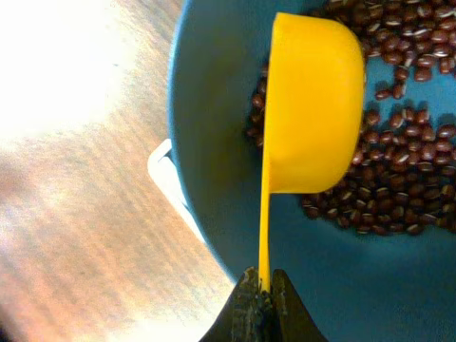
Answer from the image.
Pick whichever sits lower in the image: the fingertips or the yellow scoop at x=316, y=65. In the image, the fingertips appear lower than the yellow scoop at x=316, y=65.
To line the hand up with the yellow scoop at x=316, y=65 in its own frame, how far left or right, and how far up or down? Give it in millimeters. To line the gripper up with the yellow scoop at x=316, y=65 in its own frame, it should move 17 millimeters to the right and 60 millimeters up.
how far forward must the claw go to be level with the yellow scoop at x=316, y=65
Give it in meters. It's 0.041 meters.
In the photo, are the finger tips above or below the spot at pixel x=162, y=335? The finger tips appear above the spot at pixel x=162, y=335 in the photo.
